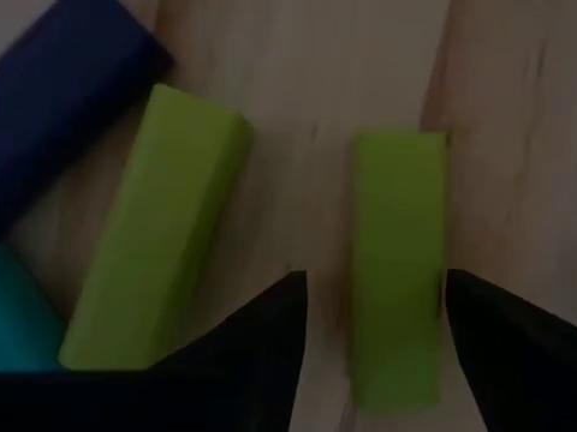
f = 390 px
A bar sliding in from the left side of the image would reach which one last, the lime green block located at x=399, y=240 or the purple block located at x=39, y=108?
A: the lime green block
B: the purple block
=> A: the lime green block
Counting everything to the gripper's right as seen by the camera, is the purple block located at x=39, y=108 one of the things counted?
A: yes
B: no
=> B: no
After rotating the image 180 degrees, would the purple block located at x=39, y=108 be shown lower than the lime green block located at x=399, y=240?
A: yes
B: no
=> A: yes
